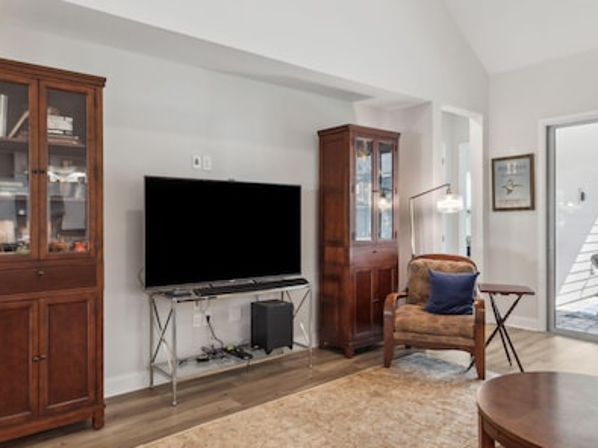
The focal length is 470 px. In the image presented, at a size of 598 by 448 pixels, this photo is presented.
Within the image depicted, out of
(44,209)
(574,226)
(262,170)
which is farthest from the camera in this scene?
(574,226)

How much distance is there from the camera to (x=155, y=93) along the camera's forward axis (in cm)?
354

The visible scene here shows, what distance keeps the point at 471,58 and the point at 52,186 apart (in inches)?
178

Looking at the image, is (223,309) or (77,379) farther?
(223,309)

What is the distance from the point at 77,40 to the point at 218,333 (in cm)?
238

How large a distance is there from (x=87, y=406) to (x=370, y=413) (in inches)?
66.9

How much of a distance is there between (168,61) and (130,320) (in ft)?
6.37

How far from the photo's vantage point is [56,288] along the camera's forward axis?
2.72 metres

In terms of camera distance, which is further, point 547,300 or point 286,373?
point 547,300

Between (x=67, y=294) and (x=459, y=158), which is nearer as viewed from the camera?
(x=67, y=294)

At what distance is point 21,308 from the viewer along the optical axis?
2608mm

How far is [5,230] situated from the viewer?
2.60 m

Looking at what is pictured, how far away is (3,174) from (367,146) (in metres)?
2.88

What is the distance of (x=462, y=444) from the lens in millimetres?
2546

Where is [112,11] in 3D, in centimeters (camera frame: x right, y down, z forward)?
(-106, -121, 274)

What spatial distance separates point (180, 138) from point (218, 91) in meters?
0.53

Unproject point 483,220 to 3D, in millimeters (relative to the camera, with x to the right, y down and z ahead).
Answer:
(2171, -44, 5496)

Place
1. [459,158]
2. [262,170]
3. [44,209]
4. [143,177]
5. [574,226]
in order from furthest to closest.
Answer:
1. [459,158]
2. [574,226]
3. [262,170]
4. [143,177]
5. [44,209]

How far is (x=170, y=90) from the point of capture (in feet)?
11.9

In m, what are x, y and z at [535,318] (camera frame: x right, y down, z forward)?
(2.59, 1.04, 5.11)

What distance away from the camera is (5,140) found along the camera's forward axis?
2.59 m

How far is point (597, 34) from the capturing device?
447 centimetres

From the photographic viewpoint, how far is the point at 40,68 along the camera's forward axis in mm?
2637
